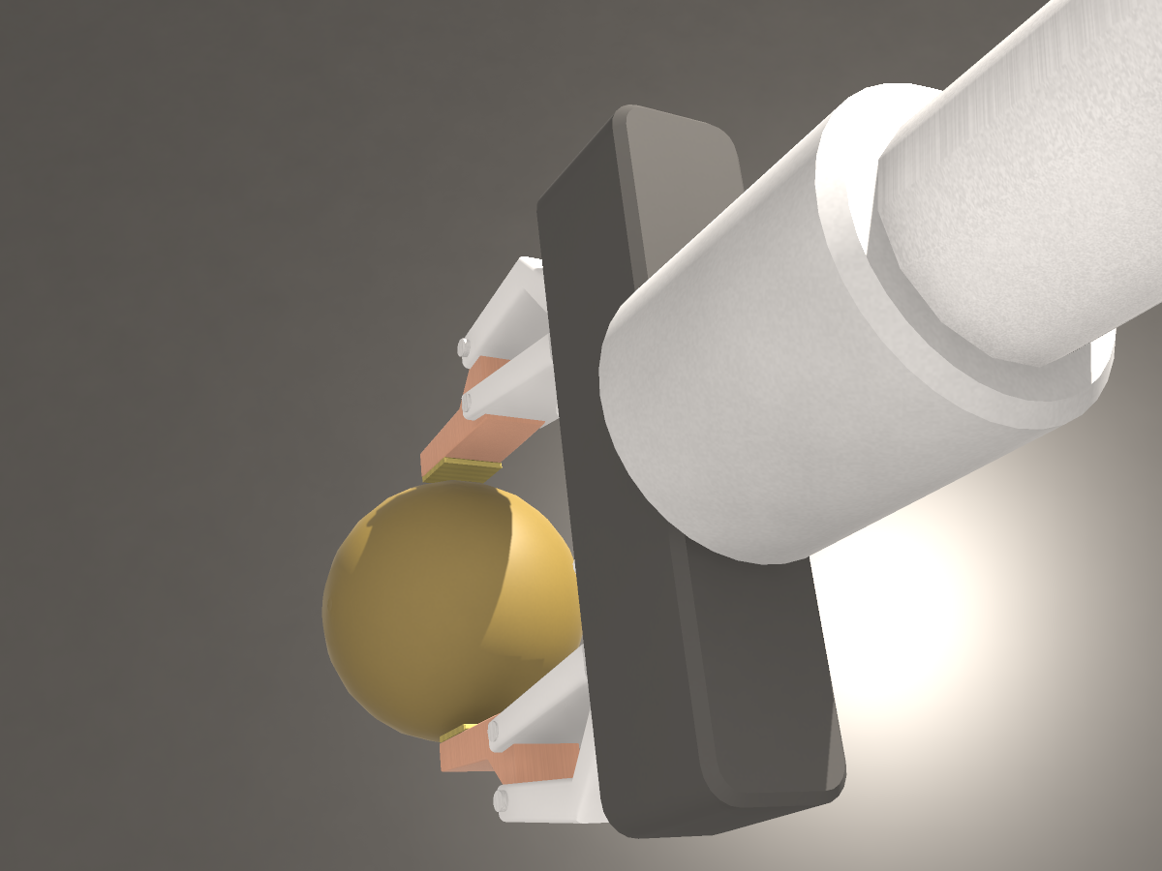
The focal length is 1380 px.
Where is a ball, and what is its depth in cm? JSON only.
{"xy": [448, 606], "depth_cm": 32.2}
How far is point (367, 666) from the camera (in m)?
0.33
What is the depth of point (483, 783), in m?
1.41
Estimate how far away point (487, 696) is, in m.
0.33
